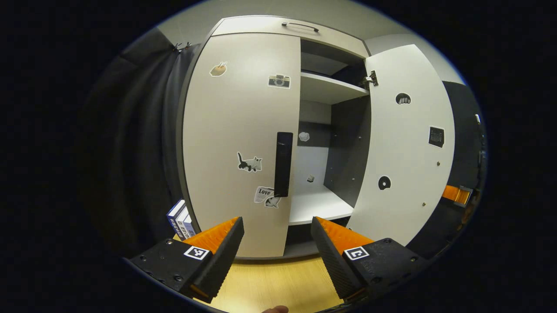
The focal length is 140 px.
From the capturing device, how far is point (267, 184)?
0.299 meters

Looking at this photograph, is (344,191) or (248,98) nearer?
(248,98)

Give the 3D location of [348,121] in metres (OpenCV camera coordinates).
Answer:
(0.265, -0.155, 0.461)

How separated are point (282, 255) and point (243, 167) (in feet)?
1.308

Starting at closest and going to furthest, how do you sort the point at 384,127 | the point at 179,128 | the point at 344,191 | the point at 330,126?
the point at 179,128
the point at 384,127
the point at 344,191
the point at 330,126

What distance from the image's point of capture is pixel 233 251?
0.093 meters

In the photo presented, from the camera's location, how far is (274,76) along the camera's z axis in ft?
0.824

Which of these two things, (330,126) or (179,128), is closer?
(179,128)

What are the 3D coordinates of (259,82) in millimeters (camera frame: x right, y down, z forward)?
(-40, -179, 250)

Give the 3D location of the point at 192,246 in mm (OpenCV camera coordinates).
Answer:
(-61, 71, 65)

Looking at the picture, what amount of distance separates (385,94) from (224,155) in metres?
0.440

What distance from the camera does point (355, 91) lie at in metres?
0.342

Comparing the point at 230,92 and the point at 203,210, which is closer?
the point at 230,92

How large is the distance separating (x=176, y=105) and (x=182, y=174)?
23.54 inches

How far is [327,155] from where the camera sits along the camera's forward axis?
62.4 cm

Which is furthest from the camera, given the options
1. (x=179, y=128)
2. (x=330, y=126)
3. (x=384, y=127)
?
(x=330, y=126)

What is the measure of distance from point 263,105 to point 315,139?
39.2 centimetres

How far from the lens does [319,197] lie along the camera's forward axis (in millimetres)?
514

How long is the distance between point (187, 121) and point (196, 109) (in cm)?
3.5

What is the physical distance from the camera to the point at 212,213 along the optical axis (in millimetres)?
293

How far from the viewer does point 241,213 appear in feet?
1.010

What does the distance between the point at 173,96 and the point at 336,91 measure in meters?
0.819

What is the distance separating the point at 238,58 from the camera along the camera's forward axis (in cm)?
22.7
